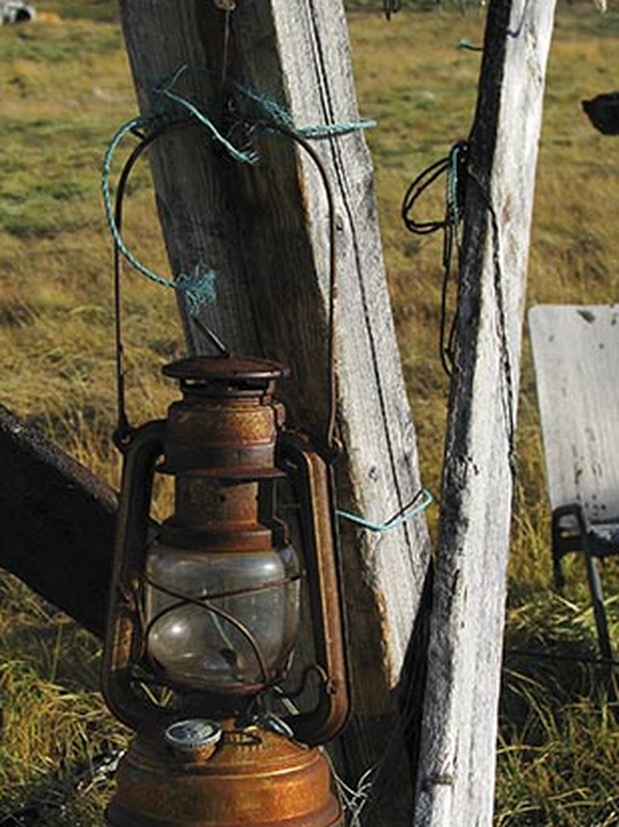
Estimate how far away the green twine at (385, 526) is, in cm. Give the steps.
Edge pixels: (338, 518), (432, 495)
True size: about 14.3 cm
Apparent size = sqrt((432 - 338)^2 + (518 - 495)^2) = 97 px
Focal length: about 1620 px
Depth = focal length * true size / apparent size = 1620 * 14.3 / 97 = 238.8 cm
